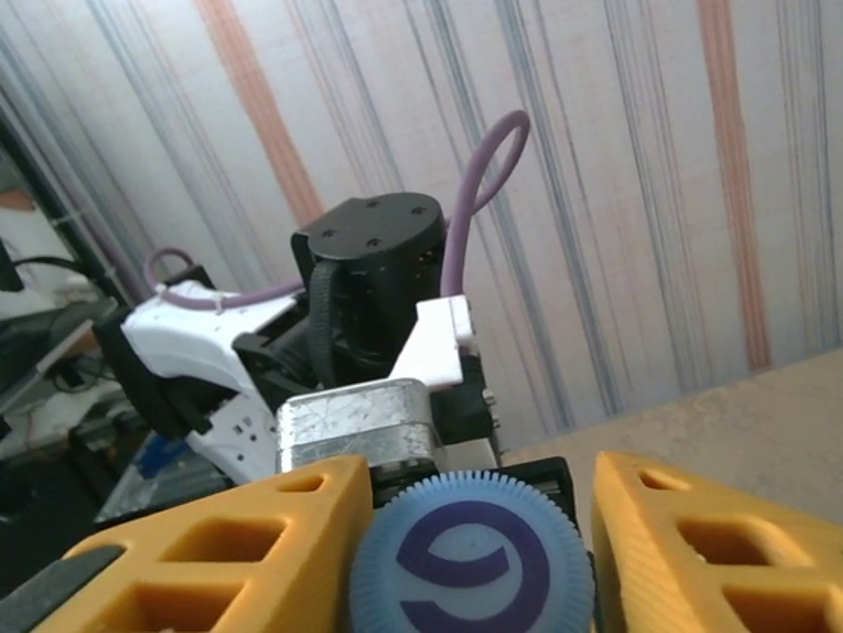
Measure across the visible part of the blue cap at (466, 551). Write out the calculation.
Physical span ≈ 3.1 cm
Opposite edges: (358, 551), (585, 551)
Apparent span = 585 − 358 = 227 px
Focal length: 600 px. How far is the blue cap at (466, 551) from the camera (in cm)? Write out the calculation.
Distance from the camera = focal length × physical span / apparent span = 600 × 3.1 / 227 = 8.2 cm
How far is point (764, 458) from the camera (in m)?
0.687
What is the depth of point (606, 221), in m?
0.771
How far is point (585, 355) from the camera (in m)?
0.850
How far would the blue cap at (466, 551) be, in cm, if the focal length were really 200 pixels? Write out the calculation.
Distance from the camera = focal length × physical span / apparent span = 200 × 3.1 / 227 = 2.7 cm
